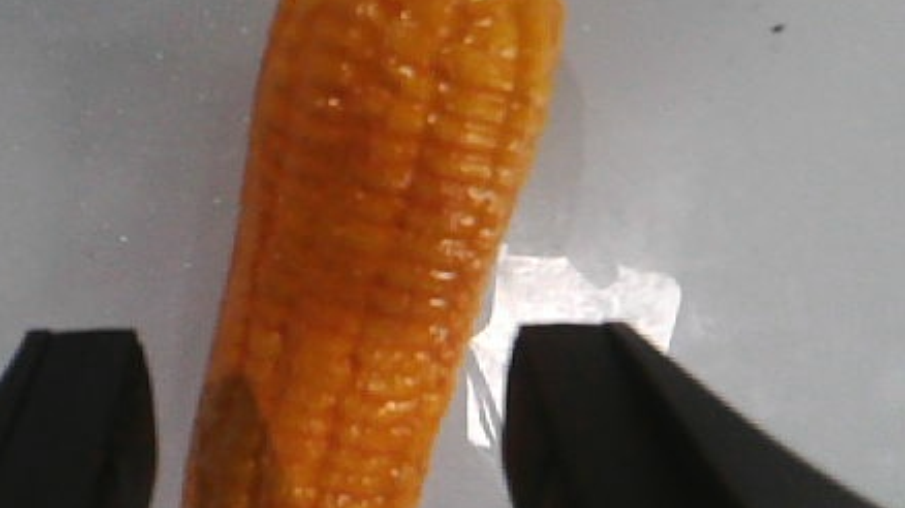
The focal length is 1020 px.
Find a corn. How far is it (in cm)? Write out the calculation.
Location: (416, 34)
Opposite edges: (236, 245), (479, 301)
Apparent size = √((479 - 236)² + (301 - 245)²) = 249 px
Physical size ≈ 3.5 cm
Depth = focal length × physical size / apparent size = 1020 × 3.5 / 249 = 14.3 cm
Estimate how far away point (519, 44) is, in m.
0.133
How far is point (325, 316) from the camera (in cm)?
14.0
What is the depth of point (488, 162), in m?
0.134
